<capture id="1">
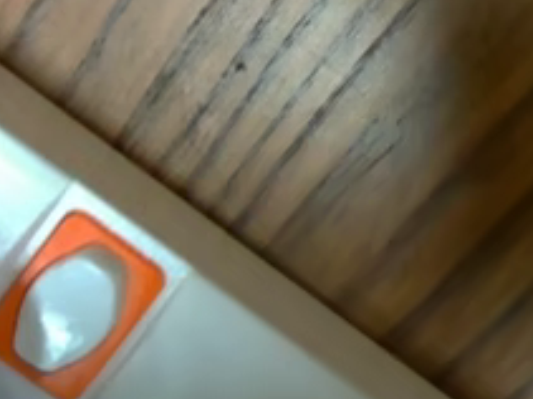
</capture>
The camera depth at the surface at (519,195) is 116 millimetres.
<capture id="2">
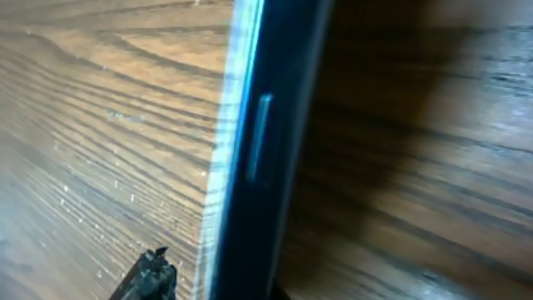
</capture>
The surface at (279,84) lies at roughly 87 millimetres from the camera.
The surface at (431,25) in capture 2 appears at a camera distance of 89 millimetres.
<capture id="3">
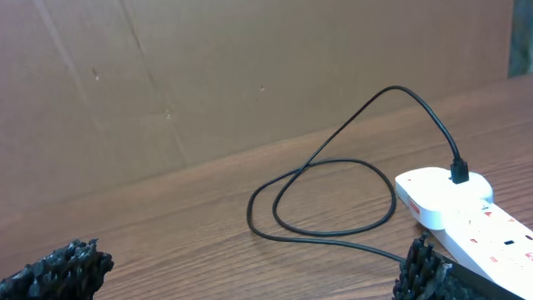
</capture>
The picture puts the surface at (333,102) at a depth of 630 millimetres.
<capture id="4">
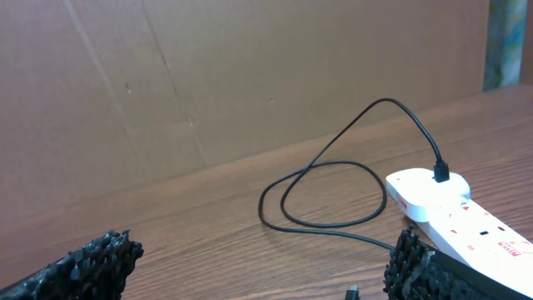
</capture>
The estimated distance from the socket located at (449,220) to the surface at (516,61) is 557 millimetres.
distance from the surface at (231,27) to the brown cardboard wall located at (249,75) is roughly 102 millimetres
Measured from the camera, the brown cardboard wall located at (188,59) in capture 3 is 572 millimetres away.
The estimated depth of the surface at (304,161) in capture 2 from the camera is 114 millimetres.
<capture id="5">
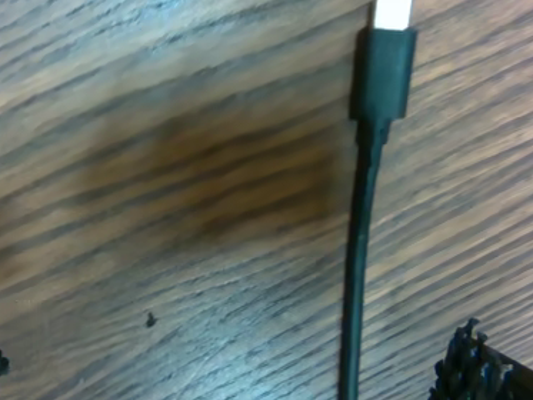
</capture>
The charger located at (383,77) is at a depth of 108 millimetres.
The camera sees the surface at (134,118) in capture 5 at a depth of 109 millimetres.
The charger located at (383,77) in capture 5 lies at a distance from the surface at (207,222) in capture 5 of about 54 millimetres.
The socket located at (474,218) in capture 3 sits 300 millimetres from the camera.
